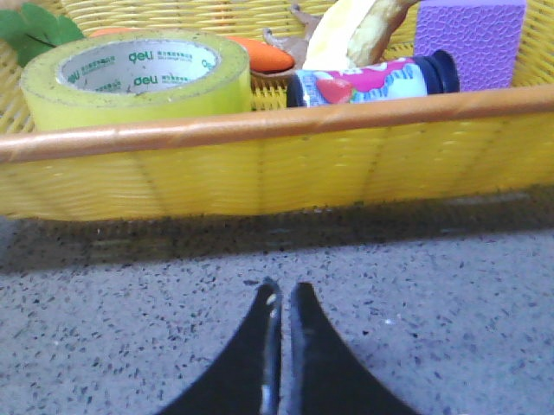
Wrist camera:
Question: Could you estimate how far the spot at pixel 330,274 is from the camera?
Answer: 18.0cm.

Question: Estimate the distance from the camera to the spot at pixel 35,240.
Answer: 19.9cm.

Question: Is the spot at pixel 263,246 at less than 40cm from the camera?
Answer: Yes.

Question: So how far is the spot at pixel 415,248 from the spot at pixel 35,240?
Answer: 17.5cm.

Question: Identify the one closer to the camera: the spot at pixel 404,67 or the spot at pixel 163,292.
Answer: The spot at pixel 163,292.

